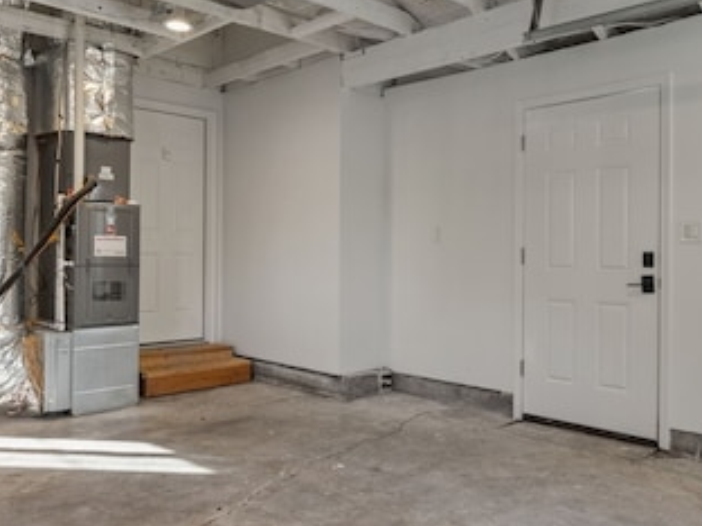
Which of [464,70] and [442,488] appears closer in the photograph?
[442,488]

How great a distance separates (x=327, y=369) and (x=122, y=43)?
2.85 m

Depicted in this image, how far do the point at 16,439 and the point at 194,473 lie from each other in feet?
4.50

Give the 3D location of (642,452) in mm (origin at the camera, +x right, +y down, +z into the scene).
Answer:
(1687, 1094, 3673)

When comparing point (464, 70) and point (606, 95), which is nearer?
point (606, 95)

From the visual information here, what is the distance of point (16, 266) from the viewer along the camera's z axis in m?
4.56

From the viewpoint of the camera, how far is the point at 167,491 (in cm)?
324

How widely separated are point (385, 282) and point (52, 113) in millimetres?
2695

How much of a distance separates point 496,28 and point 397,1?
78 cm

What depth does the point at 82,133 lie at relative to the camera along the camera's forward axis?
4621 mm

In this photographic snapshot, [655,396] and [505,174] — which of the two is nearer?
[655,396]

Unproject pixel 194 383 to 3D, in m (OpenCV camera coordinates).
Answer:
(-1.22, 0.96, 5.42)

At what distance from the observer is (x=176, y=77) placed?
5.93 metres

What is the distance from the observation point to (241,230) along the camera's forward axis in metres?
6.08

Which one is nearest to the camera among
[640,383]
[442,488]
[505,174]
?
[442,488]

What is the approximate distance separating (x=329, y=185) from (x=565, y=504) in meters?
3.04

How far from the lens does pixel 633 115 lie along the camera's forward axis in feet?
12.5

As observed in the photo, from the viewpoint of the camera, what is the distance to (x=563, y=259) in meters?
4.22

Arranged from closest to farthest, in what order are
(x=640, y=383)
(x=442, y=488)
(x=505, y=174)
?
(x=442, y=488), (x=640, y=383), (x=505, y=174)

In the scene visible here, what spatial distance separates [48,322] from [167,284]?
4.37ft

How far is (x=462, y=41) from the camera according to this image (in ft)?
13.9

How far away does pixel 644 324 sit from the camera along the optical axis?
3799 millimetres

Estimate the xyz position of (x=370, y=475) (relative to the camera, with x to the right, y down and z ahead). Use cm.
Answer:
(11, 109, 340)
